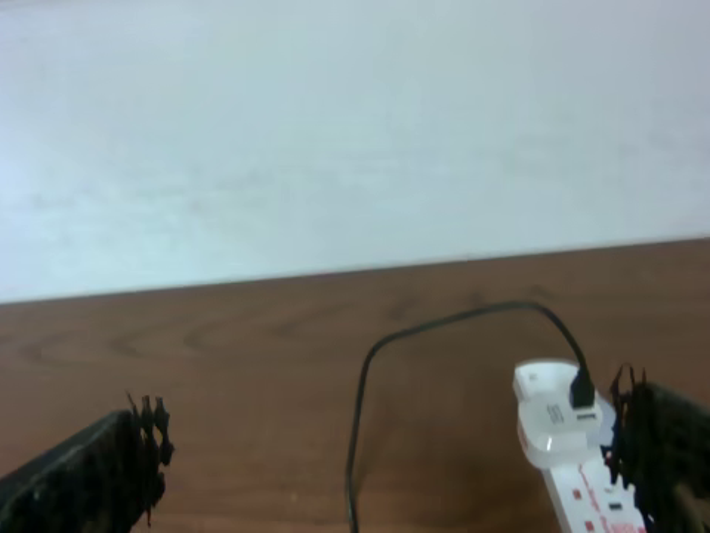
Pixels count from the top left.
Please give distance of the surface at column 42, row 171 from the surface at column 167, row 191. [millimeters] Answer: Around 146 mm.
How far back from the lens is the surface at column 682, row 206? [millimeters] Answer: Around 580 mm.
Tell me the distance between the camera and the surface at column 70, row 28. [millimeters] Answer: Around 477 mm.
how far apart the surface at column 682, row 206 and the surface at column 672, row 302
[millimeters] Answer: Around 149 mm.
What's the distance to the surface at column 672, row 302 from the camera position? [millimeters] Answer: Around 508 mm.
